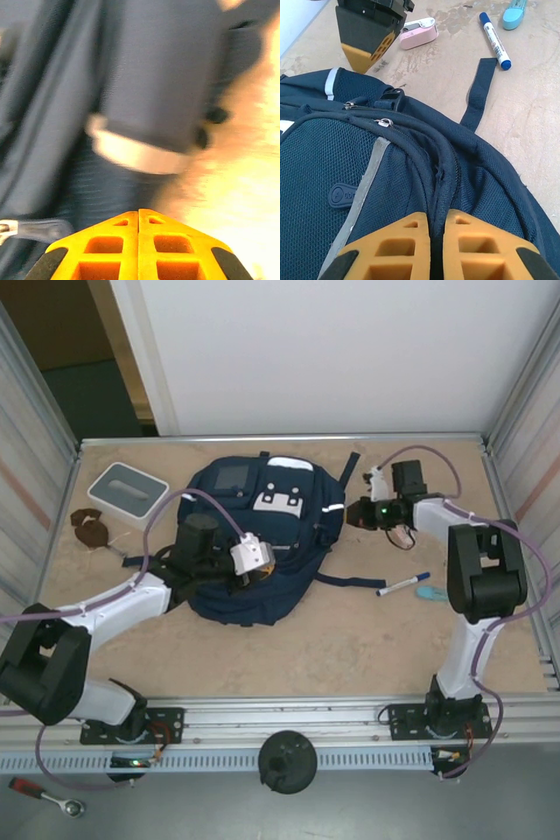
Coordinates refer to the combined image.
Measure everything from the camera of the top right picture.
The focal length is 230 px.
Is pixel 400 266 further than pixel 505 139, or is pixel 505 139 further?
pixel 505 139

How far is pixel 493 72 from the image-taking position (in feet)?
0.973

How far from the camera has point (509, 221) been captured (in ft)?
0.353

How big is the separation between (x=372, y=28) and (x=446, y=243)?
22.3 cm

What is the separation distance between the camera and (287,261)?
13.0cm

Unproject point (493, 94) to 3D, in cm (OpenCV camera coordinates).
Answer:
(9.2, -5.7, 27.9)

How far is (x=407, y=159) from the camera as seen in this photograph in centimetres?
12.5

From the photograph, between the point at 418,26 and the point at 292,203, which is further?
the point at 418,26

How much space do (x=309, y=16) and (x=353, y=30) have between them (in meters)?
0.521

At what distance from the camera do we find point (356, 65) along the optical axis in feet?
0.834

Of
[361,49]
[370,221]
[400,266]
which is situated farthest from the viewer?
[361,49]

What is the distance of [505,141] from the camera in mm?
240

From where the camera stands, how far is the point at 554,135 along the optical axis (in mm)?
226

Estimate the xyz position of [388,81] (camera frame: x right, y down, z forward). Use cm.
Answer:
(-4.9, -9.2, 36.4)

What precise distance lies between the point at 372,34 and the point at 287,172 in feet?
0.513

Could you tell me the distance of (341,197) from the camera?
0.429 ft
